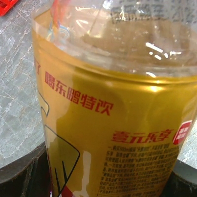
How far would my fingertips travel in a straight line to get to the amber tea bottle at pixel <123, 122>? 3.6 inches.
